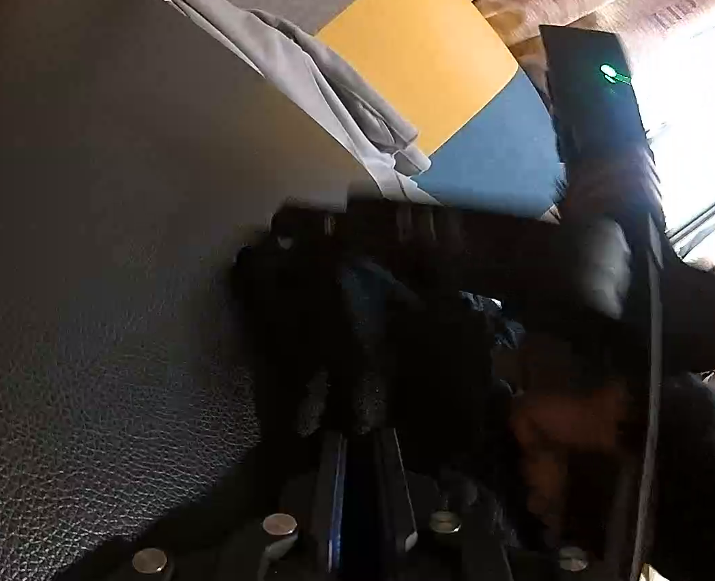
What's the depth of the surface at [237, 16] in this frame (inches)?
23.1 inches
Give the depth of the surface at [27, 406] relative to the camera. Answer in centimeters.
6.8 centimeters
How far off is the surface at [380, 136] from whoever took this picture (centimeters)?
79.0 centimeters
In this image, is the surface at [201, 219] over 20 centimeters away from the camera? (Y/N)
N
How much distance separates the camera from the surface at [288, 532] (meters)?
0.071 meters
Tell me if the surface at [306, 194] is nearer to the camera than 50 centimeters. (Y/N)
Y
